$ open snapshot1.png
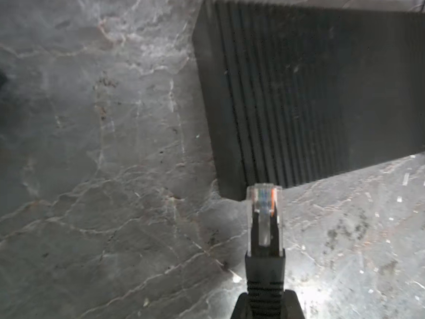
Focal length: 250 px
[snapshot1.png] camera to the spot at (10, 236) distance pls Looks like 10.1 centimeters.
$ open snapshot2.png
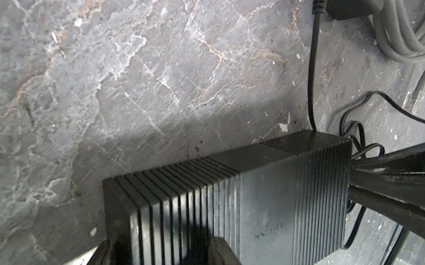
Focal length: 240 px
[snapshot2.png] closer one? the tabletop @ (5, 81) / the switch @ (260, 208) The tabletop is the nearer one.
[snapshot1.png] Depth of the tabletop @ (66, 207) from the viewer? Roughly 10.4 centimeters.
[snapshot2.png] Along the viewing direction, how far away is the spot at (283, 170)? Somewhere near 12.4 centimeters.
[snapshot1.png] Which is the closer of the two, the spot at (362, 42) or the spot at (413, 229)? The spot at (362, 42) sits closer.
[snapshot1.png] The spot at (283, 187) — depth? 9.0 centimeters, roughly.
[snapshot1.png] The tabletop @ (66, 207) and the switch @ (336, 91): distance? 11.1 centimeters or so.
